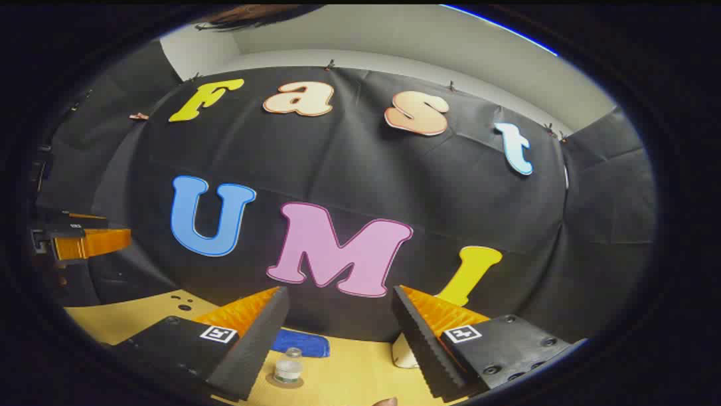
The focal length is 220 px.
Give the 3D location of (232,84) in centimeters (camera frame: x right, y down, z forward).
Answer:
(-51.6, -60.8, 69.5)

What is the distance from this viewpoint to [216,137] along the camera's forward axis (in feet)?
2.115

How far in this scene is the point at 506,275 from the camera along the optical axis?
667 mm

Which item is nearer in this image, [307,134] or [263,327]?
[263,327]

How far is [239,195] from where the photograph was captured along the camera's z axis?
2.079 ft

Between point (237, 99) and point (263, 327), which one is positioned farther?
point (237, 99)

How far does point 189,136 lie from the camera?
2.052 feet

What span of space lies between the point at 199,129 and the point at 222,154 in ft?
0.642

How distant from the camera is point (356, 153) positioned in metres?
0.664

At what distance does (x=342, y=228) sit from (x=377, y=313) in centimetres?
35.4

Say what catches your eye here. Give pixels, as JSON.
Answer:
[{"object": "round coaster", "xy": [283, 385]}]

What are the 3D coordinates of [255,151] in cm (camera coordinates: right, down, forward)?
(-34.1, -20.4, 65.3)

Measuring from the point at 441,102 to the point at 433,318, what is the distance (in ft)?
2.776

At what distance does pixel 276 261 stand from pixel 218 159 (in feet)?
1.484

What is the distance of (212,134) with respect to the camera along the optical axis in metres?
0.644

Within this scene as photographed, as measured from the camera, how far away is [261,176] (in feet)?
2.125

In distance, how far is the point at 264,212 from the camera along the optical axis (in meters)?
0.638
